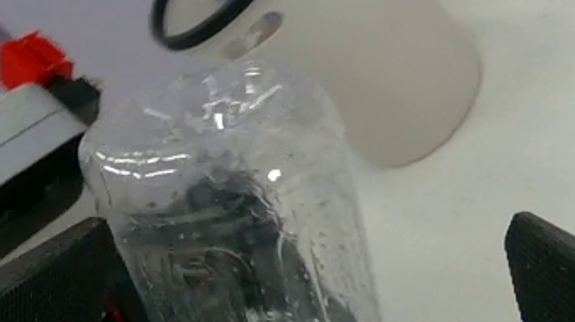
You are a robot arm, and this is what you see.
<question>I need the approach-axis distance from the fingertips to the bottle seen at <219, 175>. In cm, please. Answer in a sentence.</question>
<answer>Moving straight along its axis, the tool tip reaches the level of the bottle seen at <219, 175> after 1.6 centimetres.</answer>
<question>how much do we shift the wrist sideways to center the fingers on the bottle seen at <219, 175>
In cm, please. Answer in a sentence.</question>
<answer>To line the gripper up with the bottle seen at <219, 175>, it needs to move 2.3 centimetres left.</answer>
